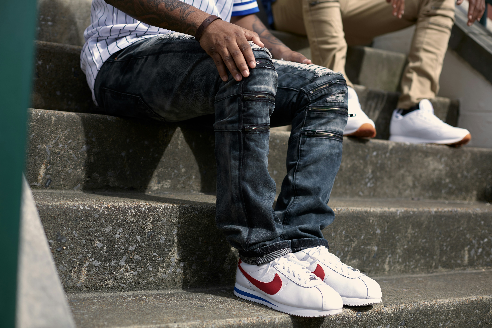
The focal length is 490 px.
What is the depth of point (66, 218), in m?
1.173
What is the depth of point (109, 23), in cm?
145.8
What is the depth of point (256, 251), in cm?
117.8
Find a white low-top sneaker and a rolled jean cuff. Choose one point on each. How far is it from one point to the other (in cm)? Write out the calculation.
White low-top sneaker: pixel (286, 288), depth ≈ 114.9 cm
Rolled jean cuff: pixel (266, 253), depth ≈ 118.0 cm
Offset in the image plane ≈ 8.8 cm
Depth offset = 118.0 − 114.9 = 3.1 cm
Distance = √(offset in the image plane² + depth offset²) = √(8.8² + 3.1²) = 9.3 cm
